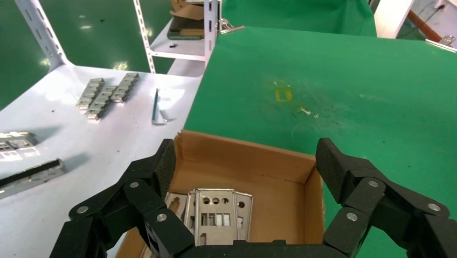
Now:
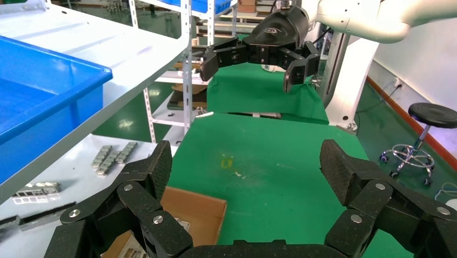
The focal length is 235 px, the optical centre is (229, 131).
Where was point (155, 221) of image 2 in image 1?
on the gripper
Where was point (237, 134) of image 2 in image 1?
[288, 53]
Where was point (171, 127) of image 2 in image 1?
[174, 60]
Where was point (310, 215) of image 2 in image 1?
[442, 174]
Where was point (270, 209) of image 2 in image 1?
[375, 165]
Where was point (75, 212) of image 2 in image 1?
on the gripper
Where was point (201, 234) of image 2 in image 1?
[275, 213]
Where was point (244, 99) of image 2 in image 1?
[270, 17]
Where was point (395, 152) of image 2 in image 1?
hidden
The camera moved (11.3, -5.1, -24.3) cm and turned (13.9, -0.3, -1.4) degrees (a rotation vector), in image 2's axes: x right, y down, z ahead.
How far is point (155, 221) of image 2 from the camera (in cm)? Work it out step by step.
Match in image 1: it moves with the camera, so can't triangulate
Estimated depth ≈ 8.6 cm
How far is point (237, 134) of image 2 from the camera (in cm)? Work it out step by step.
Match in image 1: (288, 53)
Lens distortion: small
With the camera's turn undone = (288, 53) rotated by (-13.9, 0.3, 1.4) degrees = (288, 114)
Disparity in x = 288 - 237 = 51 px
Pixels from centre = 288 - 229 = 59 px
Depth = (focal length · move right - pixels from centre · move ahead) / disparity = (235 · 11.3 - 59 · (-24.3)) / 51 = (2655.5 - (-1433.7)) / 51 = 4089.2 / 51 = 80.2 cm
